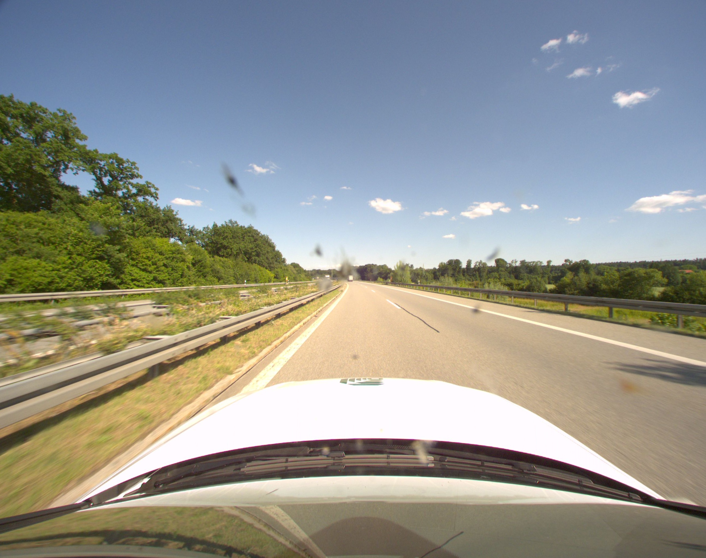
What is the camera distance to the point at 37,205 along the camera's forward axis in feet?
102

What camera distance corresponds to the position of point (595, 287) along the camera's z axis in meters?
69.7

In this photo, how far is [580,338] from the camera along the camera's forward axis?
20.8 feet

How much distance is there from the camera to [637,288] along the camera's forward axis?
60541mm

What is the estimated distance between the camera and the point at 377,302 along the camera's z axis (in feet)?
55.8

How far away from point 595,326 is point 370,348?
6.90 meters

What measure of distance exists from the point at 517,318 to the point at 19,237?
26.3 metres

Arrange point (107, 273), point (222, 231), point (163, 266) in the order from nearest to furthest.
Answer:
point (107, 273)
point (163, 266)
point (222, 231)

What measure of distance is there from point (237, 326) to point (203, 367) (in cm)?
149

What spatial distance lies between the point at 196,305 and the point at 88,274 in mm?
17639

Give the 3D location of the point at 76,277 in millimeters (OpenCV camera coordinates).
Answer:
(-17566, 28, 16480)

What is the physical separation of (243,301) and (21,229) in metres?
18.8

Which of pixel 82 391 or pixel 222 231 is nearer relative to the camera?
pixel 82 391

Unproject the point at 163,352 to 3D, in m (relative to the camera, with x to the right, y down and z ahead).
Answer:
(-2.54, 0.97, 3.46)

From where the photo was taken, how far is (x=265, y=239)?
73.6 metres

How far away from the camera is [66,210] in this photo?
3016 cm

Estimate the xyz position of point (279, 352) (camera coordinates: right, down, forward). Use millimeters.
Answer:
(-1670, 1568, 5612)

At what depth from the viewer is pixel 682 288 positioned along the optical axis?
181 ft

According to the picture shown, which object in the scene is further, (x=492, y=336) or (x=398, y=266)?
(x=398, y=266)

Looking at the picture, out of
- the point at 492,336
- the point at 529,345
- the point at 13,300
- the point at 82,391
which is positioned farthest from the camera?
the point at 13,300

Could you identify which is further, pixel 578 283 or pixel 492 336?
pixel 578 283

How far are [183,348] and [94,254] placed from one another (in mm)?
21148

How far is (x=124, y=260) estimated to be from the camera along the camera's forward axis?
19167 mm
